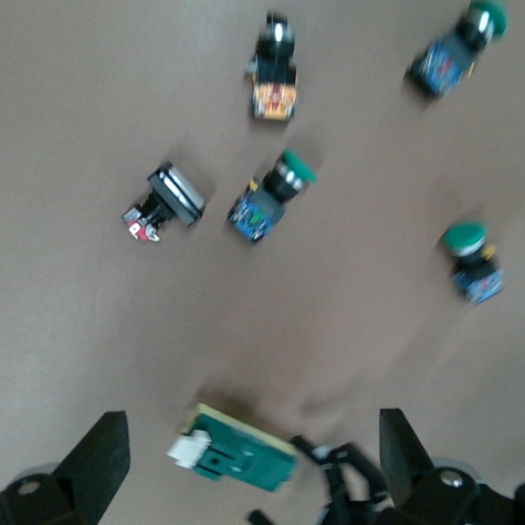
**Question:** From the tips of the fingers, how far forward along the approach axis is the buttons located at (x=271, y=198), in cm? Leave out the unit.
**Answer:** 20.4

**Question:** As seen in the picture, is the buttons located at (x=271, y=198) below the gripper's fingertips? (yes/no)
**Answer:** No.

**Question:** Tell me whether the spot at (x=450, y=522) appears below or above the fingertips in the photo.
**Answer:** Below.

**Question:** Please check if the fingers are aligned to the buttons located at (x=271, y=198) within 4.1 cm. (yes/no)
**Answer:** No.

